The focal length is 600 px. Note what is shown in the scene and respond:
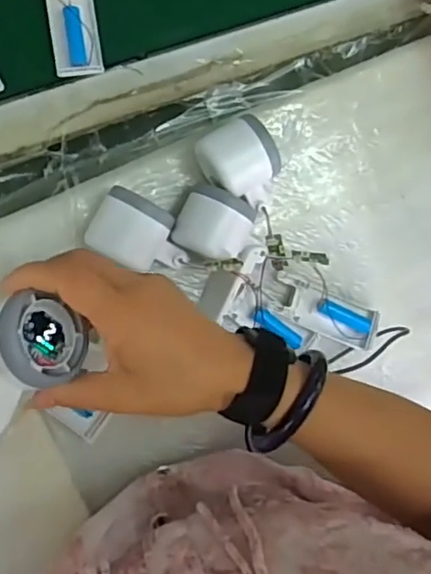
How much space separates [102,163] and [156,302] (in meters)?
0.216

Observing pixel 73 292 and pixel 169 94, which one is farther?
pixel 169 94

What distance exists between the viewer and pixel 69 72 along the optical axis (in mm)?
490

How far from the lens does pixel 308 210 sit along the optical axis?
21.09 inches

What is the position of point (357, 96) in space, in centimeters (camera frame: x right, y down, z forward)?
(13.2, -17.8, 54.4)

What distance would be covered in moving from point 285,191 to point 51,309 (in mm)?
259

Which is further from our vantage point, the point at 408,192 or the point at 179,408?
the point at 408,192

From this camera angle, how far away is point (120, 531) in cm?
43.7

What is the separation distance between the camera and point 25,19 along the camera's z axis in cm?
48.6

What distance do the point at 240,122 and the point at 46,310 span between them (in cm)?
23.1

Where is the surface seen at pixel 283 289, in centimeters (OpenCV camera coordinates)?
(6.2, 0.1, 54.9)

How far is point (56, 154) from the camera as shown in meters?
0.495

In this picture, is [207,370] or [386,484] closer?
[207,370]

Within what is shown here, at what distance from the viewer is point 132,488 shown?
0.473 metres

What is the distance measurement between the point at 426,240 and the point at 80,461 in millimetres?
375

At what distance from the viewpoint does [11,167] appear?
488mm

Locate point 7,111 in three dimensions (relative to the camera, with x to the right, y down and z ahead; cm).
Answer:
(-17.2, -14.5, 48.3)

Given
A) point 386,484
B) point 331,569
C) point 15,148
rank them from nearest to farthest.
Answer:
point 331,569 → point 386,484 → point 15,148

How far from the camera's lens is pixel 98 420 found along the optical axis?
1.657 ft

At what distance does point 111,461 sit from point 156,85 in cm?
32.5

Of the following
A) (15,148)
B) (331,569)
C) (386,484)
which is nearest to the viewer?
(331,569)

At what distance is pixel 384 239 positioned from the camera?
57.2cm

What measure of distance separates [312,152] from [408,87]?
120mm
